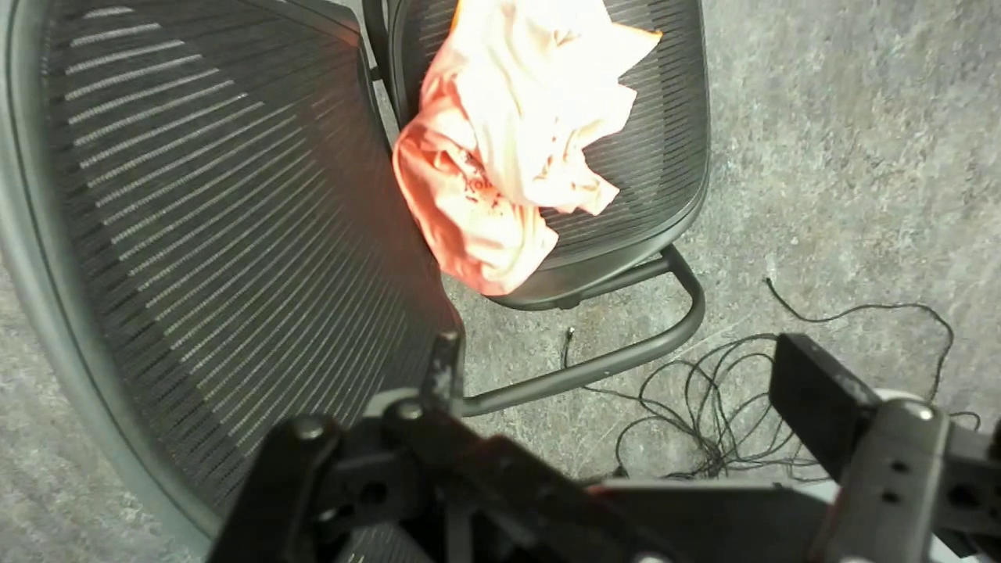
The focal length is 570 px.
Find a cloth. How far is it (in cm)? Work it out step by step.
Pixel: (526, 98)
Endpoints: (421, 94), (587, 167)
Apparent size = sqrt((587 - 421)^2 + (167 - 94)^2) = 181 px
Real size: about 24.8 cm
Depth = focal length * real size / apparent size = 570 * 24.8 / 181 = 78.1 cm
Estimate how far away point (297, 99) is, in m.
0.45
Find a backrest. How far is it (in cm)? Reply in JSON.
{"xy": [220, 260], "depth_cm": 37.4}
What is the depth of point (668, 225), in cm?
89.5
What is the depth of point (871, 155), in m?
1.42
